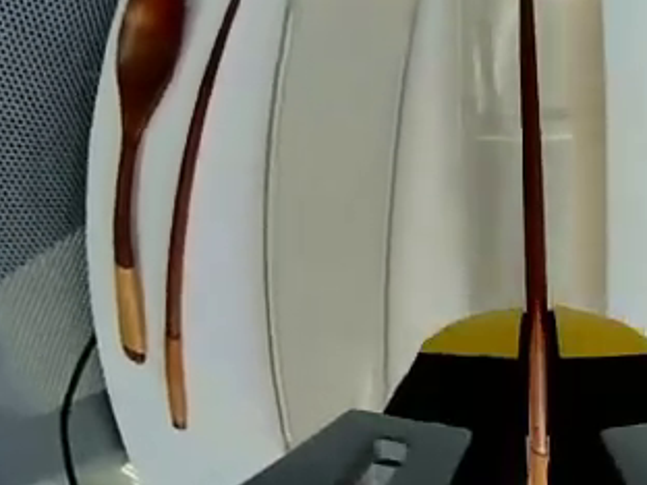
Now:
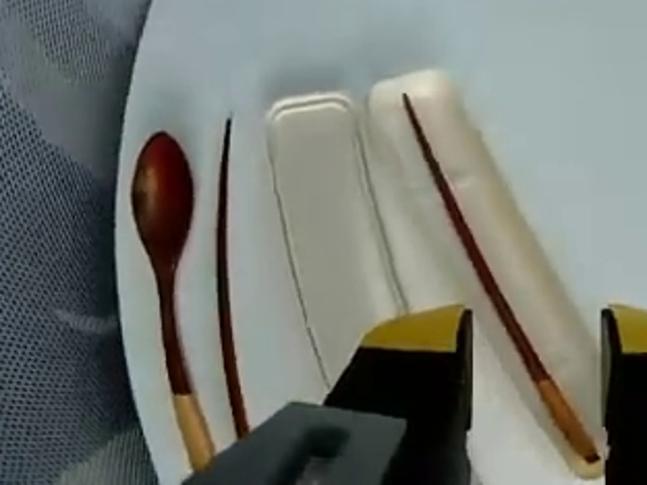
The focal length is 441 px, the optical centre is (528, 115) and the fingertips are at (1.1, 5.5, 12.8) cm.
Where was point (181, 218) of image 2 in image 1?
[163, 65]
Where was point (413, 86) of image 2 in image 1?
out of view
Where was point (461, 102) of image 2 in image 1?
[601, 15]
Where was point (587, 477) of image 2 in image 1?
out of view
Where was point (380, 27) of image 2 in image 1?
out of view
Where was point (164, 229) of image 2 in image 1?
[141, 76]
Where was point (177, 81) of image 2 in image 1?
out of view
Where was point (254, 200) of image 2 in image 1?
[251, 65]
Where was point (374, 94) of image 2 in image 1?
out of view
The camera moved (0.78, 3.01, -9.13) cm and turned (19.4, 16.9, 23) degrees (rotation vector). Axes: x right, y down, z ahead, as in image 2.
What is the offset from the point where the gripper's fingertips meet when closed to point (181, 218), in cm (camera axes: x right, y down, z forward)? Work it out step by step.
Same point in image 1: (163, 65)
Lens distortion: too large to triangulate
Depth: about 16.4 cm
Right of the camera: about -17.3 cm
Down from the camera: about 5.2 cm
Offset = (right, down, depth) - fingertips = (-17.3, 5.2, 16.4) - (1.1, 5.5, 12.8) = (-18.4, -0.3, 3.6) cm
Between the fingers? no
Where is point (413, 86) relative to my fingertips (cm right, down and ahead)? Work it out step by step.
Same point in image 1: out of view, so can't triangulate
Depth: about 24.2 cm
Right of the camera: about -6.5 cm
Down from the camera: about -1.7 cm
Offset = (right, down, depth) - fingertips = (-6.5, -1.7, 24.2) - (1.1, 5.5, 12.8) = (-7.6, -7.2, 11.4) cm
Between the fingers? no
